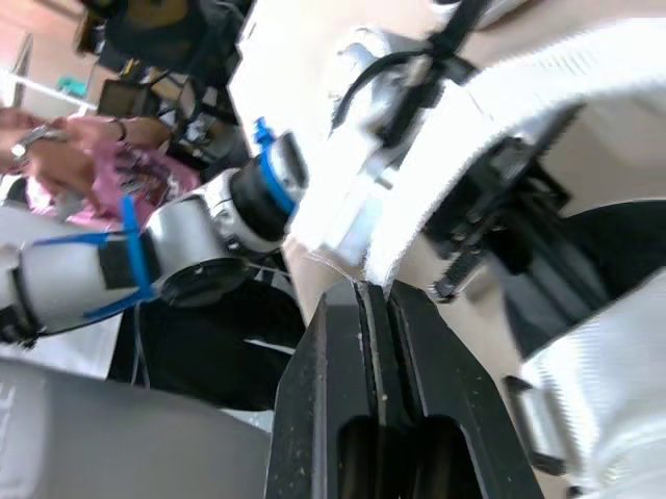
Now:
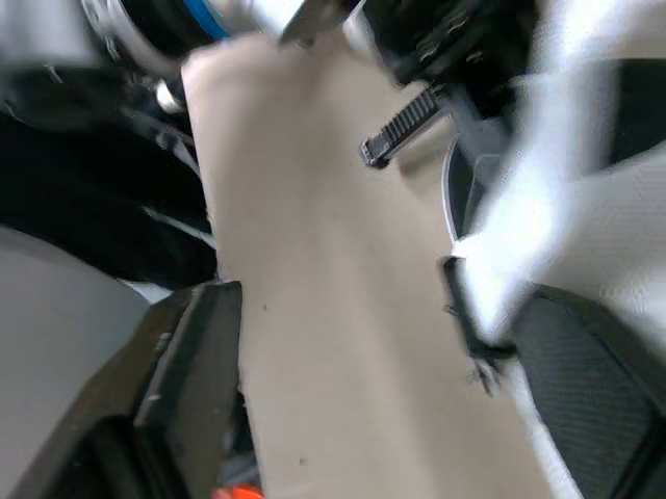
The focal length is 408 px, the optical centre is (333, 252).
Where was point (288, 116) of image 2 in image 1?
hidden
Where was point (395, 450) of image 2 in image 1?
out of view
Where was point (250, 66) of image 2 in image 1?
hidden
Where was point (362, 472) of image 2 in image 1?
out of view
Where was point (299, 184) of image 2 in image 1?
hidden
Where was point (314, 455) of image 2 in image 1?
out of view
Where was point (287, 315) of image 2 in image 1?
hidden
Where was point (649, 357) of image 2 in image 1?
on the gripper
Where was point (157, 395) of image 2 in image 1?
on the gripper
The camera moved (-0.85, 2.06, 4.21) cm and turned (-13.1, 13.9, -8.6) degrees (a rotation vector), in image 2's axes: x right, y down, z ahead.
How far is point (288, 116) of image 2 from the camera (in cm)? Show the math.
In image 1: hidden, so can't triangulate
Depth by eye ≈ 23.5 cm
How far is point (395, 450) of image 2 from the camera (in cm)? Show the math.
In image 1: out of view, so can't triangulate
Depth by eye ≈ 15.6 cm
